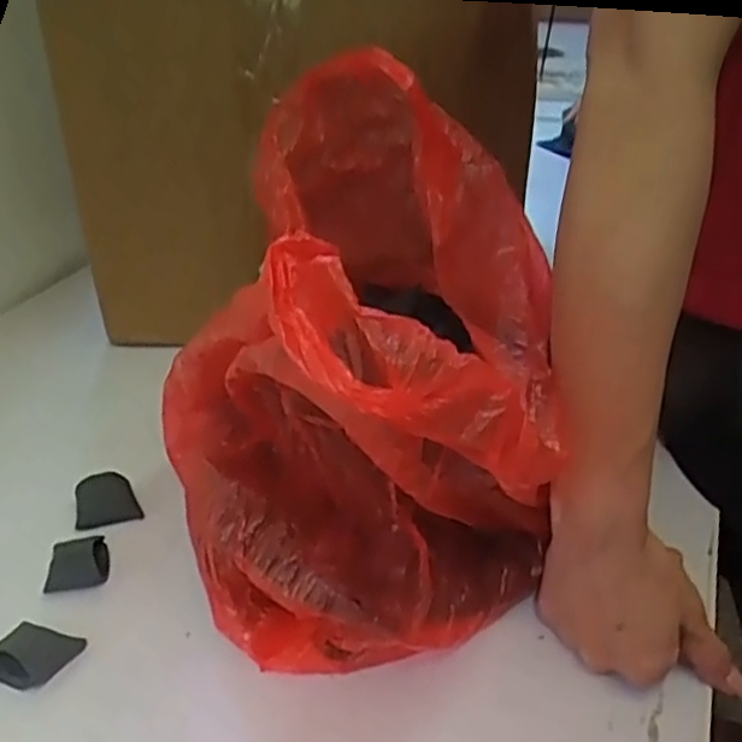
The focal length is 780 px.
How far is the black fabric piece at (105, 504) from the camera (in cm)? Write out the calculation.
Endpoints: (76, 511), (143, 511)
True span ≈ 4.6 cm
Span in the image = 143 - 76 = 67 px
Distance = focal length * true span / span in the image = 780 * 4.6 / 67 = 53.6 cm
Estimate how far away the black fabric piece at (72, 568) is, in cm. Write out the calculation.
Endpoints: (49, 564), (109, 564)
True span ≈ 3.8 cm
Span in the image = 109 - 49 = 60 px
Distance = focal length * true span / span in the image = 780 * 3.8 / 60 = 49.4 cm
